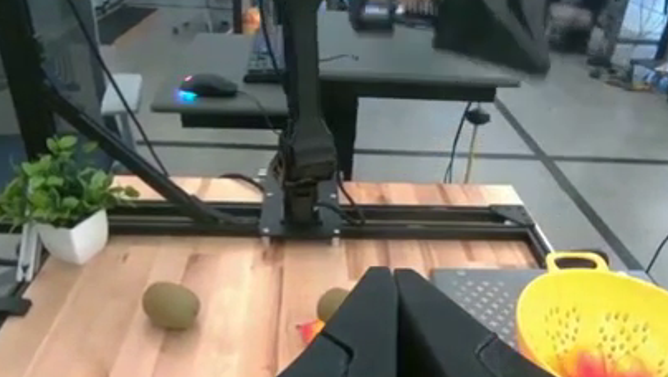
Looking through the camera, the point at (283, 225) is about 84 cm away.
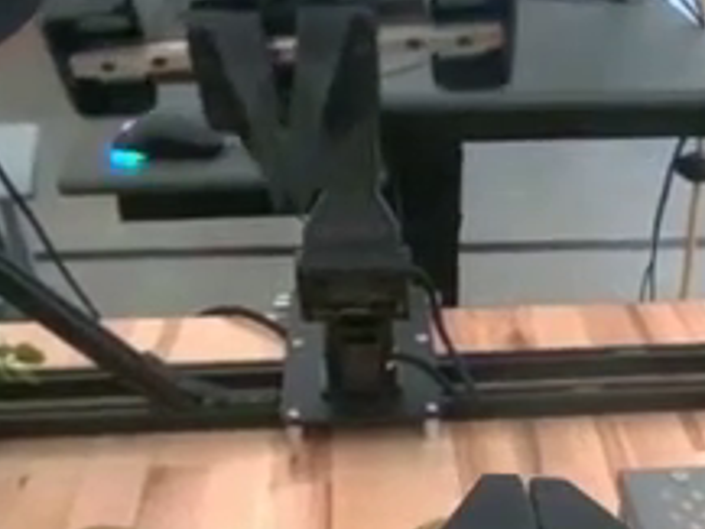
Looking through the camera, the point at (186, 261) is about 308 cm away.
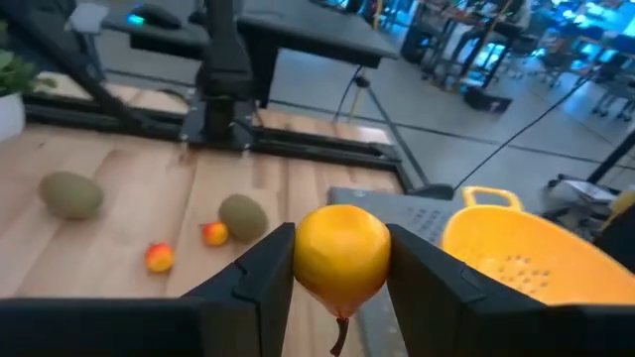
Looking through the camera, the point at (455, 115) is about 374 cm away.
